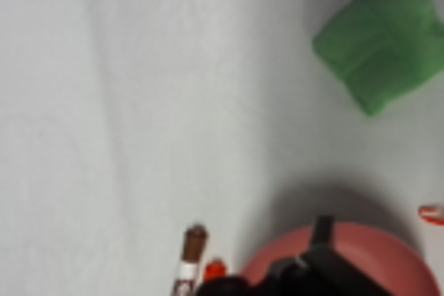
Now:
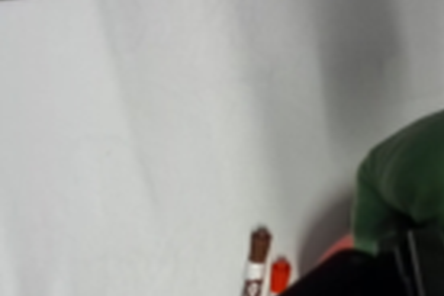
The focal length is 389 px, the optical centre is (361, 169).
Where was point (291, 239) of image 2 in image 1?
[229, 240]
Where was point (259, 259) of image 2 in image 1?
[192, 258]
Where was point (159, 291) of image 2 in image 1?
[83, 286]
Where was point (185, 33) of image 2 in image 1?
[130, 17]
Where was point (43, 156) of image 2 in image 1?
out of view
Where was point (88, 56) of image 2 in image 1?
[25, 31]
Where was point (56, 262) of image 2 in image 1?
out of view
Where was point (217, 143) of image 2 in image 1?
[156, 133]
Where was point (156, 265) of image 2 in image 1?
[81, 258]
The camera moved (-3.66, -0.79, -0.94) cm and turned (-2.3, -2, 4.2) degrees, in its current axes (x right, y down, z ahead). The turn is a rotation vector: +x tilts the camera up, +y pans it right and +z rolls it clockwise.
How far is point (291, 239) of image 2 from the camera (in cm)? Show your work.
Match in image 1: (229, 240)
Lens distortion: small
With the camera's turn undone = (229, 240) rotated by (2.3, 2, -4.2) degrees = (250, 232)
Shift in x = 250 - 291 = -41 px
Pixels from centre = 250 - 361 = -111 px
Depth = (focal length * move right - pixels from centre * move ahead) / shift = (389 * (-3.66) - (-111) * (-0.94)) / (-41) = (-1423.74 - 104.34) / (-41) = -1528.08 / (-41) = 37.3 cm
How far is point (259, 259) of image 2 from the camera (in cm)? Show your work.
Match in image 1: (192, 258)
Lens distortion: small
With the camera's turn undone = (192, 258) rotated by (2.3, 2, -4.2) degrees = (216, 252)
Shift in x = 216 - 259 = -43 px
Pixels from centre = 216 - 361 = -145 px
Depth = (focal length * move right - pixels from centre * move ahead) / shift = (389 * (-3.66) - (-145) * (-0.94)) / (-43) = (-1423.74 - 136.3) / (-43) = -1560.04 / (-43) = 36.3 cm
